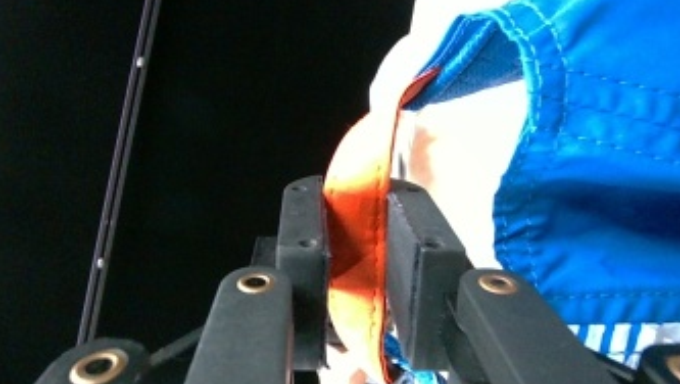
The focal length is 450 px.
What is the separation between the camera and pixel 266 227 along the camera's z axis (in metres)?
1.323

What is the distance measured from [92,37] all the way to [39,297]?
66.6 cm

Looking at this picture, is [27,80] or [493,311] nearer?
[493,311]

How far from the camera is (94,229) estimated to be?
1103 mm

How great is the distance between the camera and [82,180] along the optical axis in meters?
1.087

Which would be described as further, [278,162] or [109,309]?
[278,162]

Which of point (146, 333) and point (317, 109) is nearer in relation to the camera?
point (146, 333)

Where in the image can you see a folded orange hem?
[356, 235]

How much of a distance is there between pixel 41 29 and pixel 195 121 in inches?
16.66

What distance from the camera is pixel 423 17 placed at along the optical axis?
0.708 metres

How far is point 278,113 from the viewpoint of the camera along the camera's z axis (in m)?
1.333

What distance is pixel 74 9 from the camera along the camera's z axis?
106.0cm

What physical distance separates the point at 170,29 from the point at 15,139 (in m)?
0.478

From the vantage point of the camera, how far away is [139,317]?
1.164m

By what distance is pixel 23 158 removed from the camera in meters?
1.030

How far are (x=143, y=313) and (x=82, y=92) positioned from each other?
1.963ft

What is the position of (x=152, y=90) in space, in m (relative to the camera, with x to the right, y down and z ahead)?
(-0.503, -0.271, 1.154)

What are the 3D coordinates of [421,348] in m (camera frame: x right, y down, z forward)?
(0.015, 0.029, 0.085)
